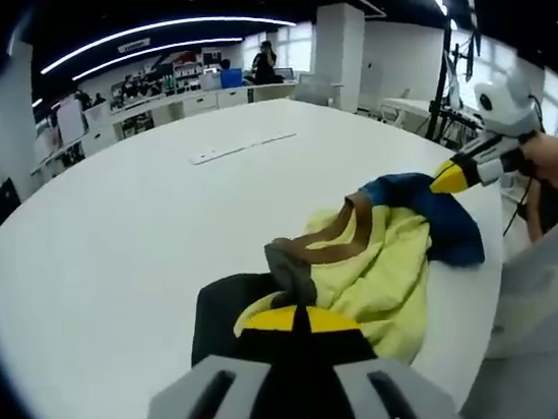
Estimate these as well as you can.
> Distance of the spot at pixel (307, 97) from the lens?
2637 millimetres.
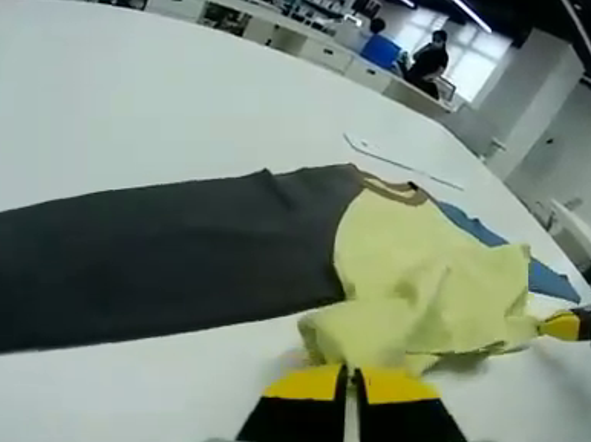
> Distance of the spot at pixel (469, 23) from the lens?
4574 millimetres.
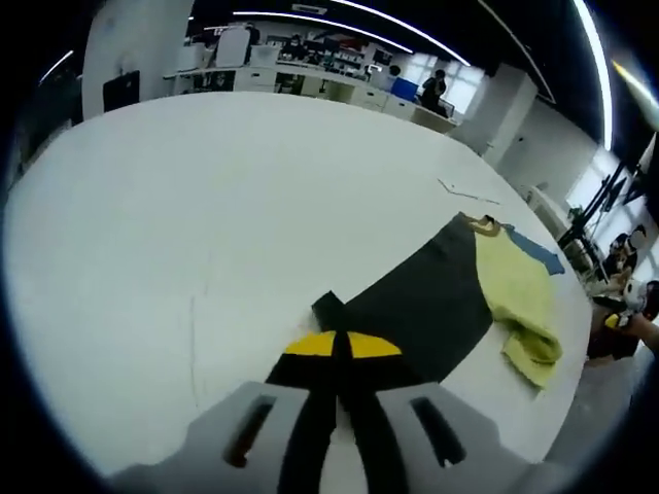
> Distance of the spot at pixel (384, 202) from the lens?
327 millimetres.
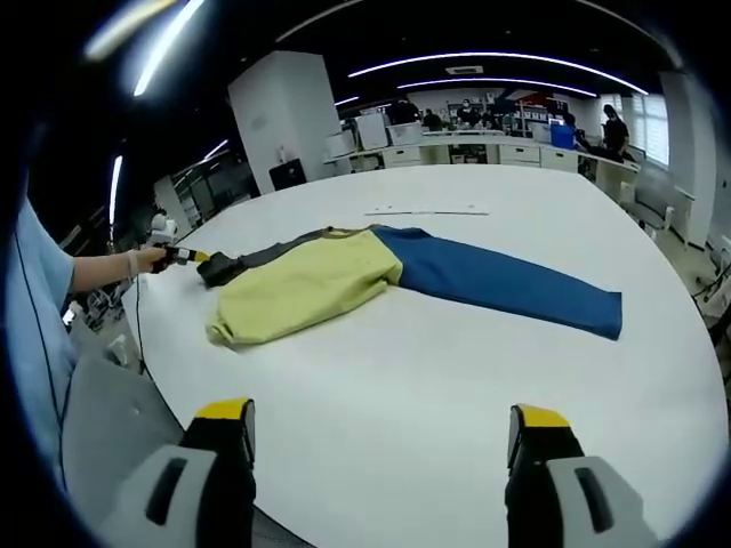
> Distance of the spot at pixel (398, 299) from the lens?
297 millimetres.
